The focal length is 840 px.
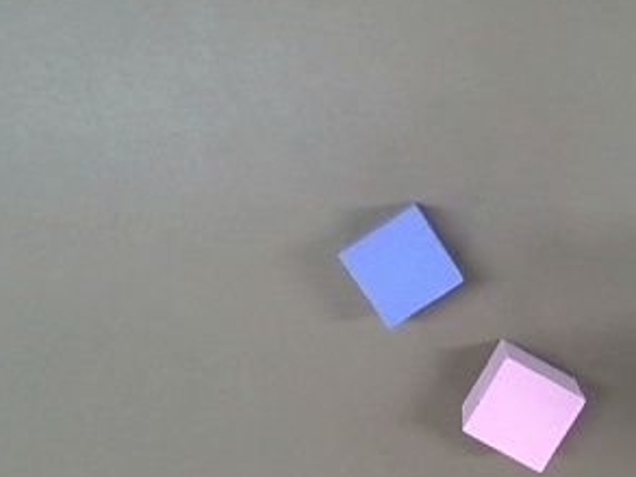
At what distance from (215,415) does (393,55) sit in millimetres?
296

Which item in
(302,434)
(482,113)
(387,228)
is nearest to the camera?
(387,228)

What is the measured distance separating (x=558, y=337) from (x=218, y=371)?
0.255m

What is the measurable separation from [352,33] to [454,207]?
0.142 m

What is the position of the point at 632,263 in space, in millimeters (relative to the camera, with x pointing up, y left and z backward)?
(-18, -231, -594)

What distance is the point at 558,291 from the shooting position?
0.602 meters

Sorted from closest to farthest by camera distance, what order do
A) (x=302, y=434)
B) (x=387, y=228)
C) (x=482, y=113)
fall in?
(x=387, y=228), (x=482, y=113), (x=302, y=434)

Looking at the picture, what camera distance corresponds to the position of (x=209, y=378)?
0.639 metres

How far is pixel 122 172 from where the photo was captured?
2.067ft

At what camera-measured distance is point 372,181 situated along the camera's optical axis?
24.02 inches

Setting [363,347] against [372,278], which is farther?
[363,347]

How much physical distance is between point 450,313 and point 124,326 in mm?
240

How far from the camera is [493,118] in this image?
23.44 inches

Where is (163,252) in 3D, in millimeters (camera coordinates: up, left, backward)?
(-11, 110, -633)

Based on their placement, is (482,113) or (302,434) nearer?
(482,113)

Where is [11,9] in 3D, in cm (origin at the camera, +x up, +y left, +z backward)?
(15.9, 21.1, -62.7)

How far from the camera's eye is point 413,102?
0.601 m

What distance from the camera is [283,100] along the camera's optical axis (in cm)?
61.1

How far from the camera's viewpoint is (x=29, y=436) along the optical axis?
0.659 metres

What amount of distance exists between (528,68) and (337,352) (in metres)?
0.249

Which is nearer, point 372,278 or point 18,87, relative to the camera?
point 372,278

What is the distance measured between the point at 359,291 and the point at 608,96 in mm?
229

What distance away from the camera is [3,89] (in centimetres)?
63.3
